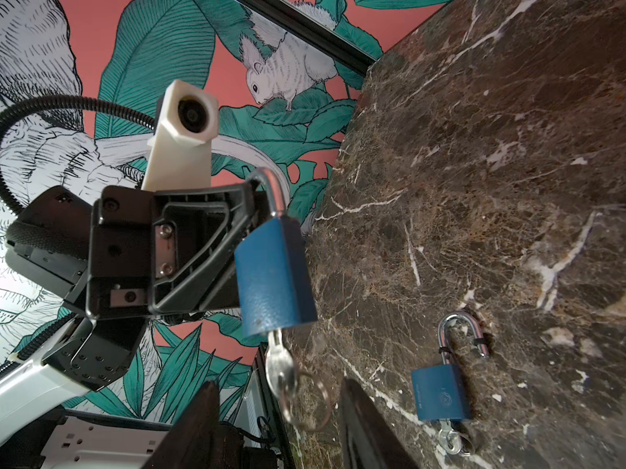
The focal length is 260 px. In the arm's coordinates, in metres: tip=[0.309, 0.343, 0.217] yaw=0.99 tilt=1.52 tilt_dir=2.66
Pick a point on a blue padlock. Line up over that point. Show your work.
Blue padlock: at (276, 297)
Spot straight below the gripper: below the image
Gap right in the image ≈ 0.030 m
Gap up in the image ≈ 0.010 m
Image right, in the arm's axes = (cos(yaw), sin(yaw)) = (cos(0.99), sin(0.99)) = (0.549, 0.836)
Image up, in the arm's axes = (-sin(yaw), cos(yaw)) = (-0.836, 0.549)
Move = gap right × image right + gap up × image up = 0.030 × (0.549, 0.836) + 0.010 × (-0.836, 0.549) = (0.008, 0.031) m
Goal = tip + move = (0.309, 0.343) + (0.008, 0.031) = (0.317, 0.374) m
Length of the move = √(0.008² + 0.031²) = 0.032 m
Lined up before the move (within 0.02 m)? 0.032 ≥ 0.02, so no
